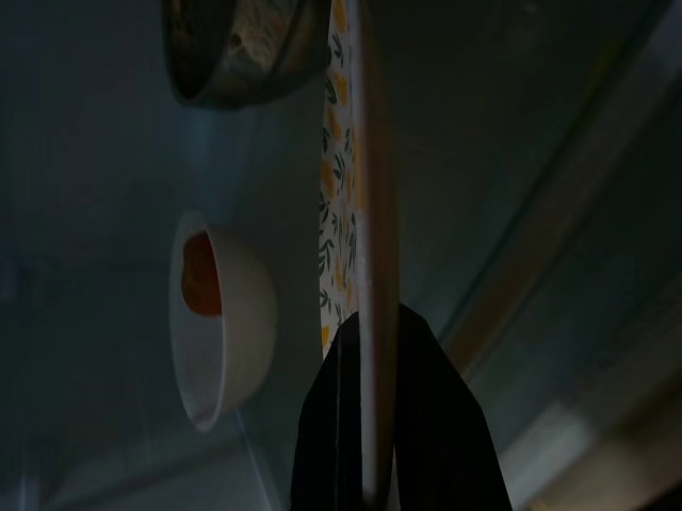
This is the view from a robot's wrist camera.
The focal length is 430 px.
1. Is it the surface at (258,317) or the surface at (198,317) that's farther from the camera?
the surface at (198,317)
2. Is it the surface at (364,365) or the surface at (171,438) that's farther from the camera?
the surface at (171,438)
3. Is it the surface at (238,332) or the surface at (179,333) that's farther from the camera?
the surface at (179,333)
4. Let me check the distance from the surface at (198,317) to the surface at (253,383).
around 81 mm
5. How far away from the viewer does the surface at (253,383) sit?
around 284 mm
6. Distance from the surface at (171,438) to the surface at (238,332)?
around 156 mm
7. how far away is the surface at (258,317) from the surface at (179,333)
around 121 mm
